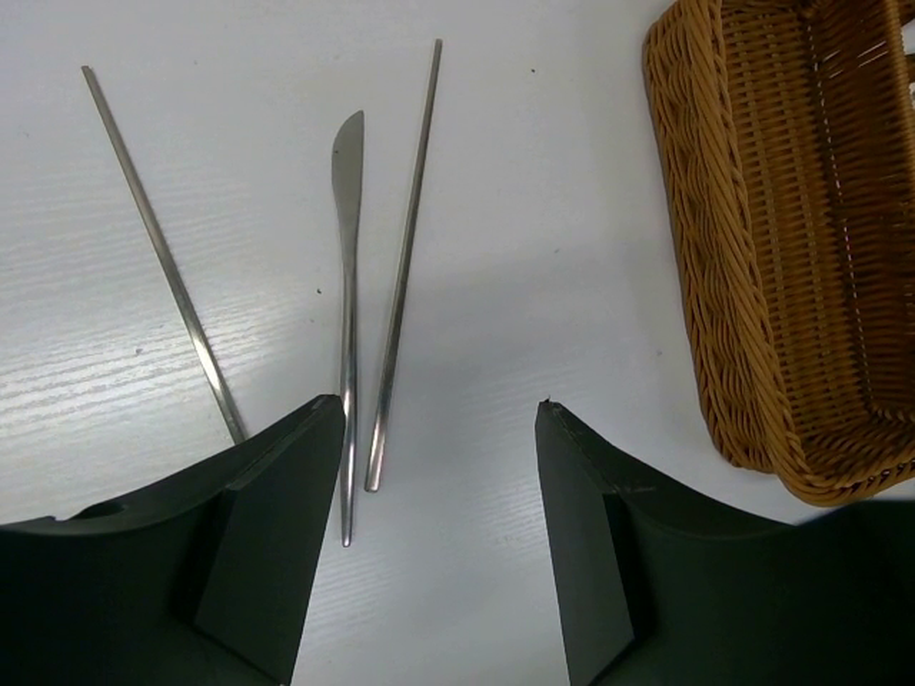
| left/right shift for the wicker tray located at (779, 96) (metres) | 0.202 to the right |
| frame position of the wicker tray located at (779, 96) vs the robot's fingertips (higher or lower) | higher |
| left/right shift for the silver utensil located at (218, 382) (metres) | 0.106 to the left |
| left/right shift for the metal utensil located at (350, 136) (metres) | 0.048 to the left |
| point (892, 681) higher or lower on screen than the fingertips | lower |
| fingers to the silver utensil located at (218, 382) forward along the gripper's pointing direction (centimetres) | 7.0 |
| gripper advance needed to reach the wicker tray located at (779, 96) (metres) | 0.256 |
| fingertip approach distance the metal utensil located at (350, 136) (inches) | 6.9 |
